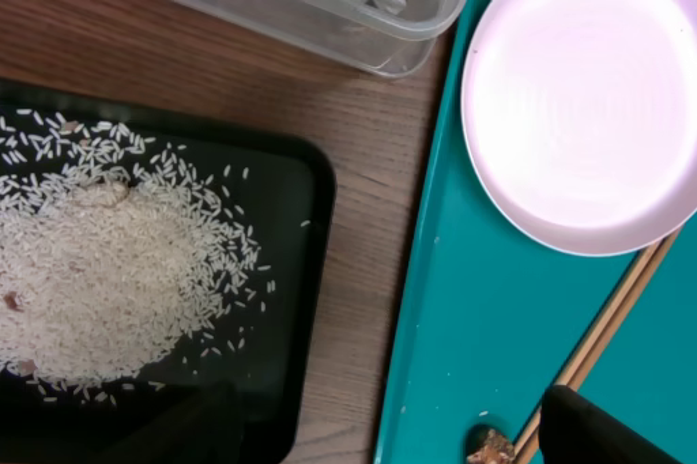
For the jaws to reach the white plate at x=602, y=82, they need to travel 133 mm to the right, 43 mm up and 227 mm forward.
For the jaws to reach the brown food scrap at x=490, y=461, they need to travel 65 mm to the right, 186 mm down and 130 mm forward.
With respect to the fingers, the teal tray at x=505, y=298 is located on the right.
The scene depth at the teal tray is 294 mm.
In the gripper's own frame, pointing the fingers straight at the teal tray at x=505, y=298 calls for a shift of 75 mm to the right and 88 mm down.
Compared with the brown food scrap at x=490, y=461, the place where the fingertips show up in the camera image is higher.
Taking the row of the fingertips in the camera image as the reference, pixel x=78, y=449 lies below it.
